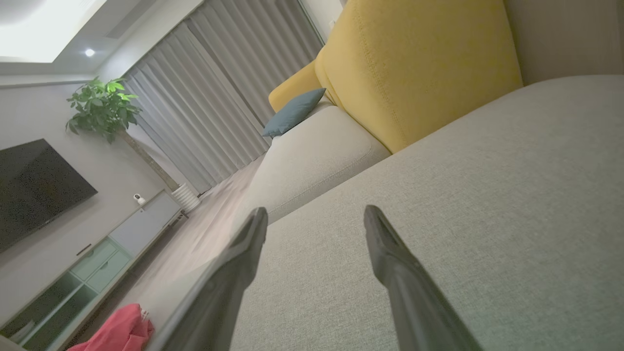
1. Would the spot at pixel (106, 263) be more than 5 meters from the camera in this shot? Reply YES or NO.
NO
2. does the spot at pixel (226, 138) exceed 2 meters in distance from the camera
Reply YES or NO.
YES
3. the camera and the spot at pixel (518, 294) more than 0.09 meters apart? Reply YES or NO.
YES
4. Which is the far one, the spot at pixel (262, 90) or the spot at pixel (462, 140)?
The spot at pixel (262, 90)
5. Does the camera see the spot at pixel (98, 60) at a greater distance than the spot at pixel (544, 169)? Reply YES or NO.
YES
